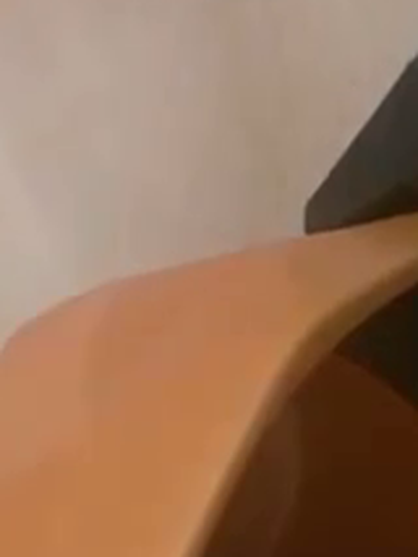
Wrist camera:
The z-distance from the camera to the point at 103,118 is 22.3 cm.
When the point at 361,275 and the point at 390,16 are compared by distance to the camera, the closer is the point at 361,275.
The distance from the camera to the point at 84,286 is 23.6 cm.
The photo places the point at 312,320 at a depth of 7.0 cm.
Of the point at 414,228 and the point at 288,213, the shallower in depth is the point at 414,228.
